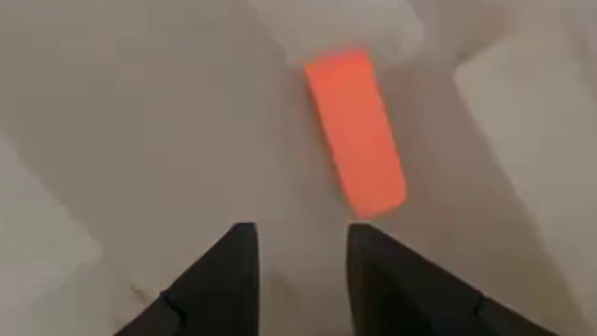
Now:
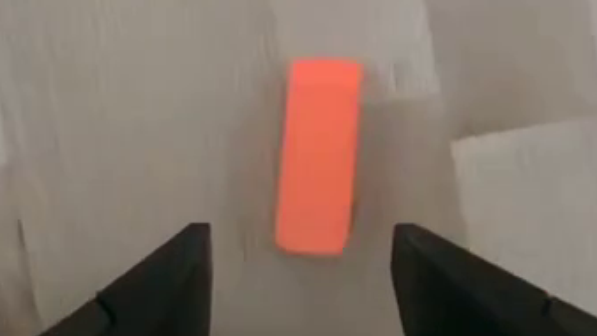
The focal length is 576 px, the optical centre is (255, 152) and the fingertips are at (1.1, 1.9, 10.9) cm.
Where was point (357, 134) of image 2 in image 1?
[383, 104]
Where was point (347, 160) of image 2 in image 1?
[386, 131]
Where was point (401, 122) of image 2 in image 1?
[409, 77]
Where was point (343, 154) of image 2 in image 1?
[382, 128]
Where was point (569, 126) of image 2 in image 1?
[536, 25]
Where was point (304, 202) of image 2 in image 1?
[363, 175]
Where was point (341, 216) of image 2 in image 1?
[397, 172]
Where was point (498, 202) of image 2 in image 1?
[501, 104]
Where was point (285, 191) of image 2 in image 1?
[348, 175]
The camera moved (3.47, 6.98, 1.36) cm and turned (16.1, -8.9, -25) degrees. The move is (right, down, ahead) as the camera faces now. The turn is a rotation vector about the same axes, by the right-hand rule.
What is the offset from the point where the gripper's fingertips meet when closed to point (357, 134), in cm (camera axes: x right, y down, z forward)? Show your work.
In image 1: (383, 104)
Lens distortion: small
Without the rotation = (383, 104) rotated by (-16.1, 8.9, 25) degrees = (457, 349)
Shift in y = 349 - 134 = 215 px
Pixels from centre = 349 - 152 = 197 px
Depth = (focal length * move down - pixels from centre * move ahead) / shift = (576 * 6.98 - 197 * 1.36) / 215 = (4020.48 - 267.92) / 215 = 3752.56 / 215 = 17.5 cm
Right of the camera = (x - centre x) * depth / focal length = (357 - 255) * 17.5 / 576 = 3.1 cm
Down from the camera = (y - centre y) * depth / focal length = (134 - 152) * 17.5 / 576 = -0.5 cm
From the fingertips = (right, down, depth) - fingertips = (3.1, -0.5, 17.5) - (1.1, 1.9, 10.9) = (2.0, -2.4, 6.6) cm
Between the fingers? no
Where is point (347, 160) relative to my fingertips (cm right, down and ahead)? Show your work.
In image 1: (386, 131)
Lens distortion: small
Without the rotation = (386, 131) rotated by (-16.1, 8.9, 25) degrees = (449, 379)
Shift in y = 379 - 160 = 219 px
Pixels from centre = 379 - 152 = 227 px
Depth = (focal length * move down - pixels from centre * move ahead) / shift = (576 * 6.98 - 227 * 1.36) / 219 = (4020.48 - 308.72) / 219 = 3711.76 / 219 = 16.9 cm
Right of the camera = (x - centre x) * depth / focal length = (347 - 255) * 16.9 / 576 = 2.7 cm
Down from the camera = (y - centre y) * depth / focal length = (160 - 152) * 16.9 / 576 = 0.2 cm
From the fingertips = (right, down, depth) - fingertips = (2.7, 0.2, 16.9) - (1.1, 1.9, 10.9) = (1.6, -1.7, 6.0) cm
Between the fingers? no
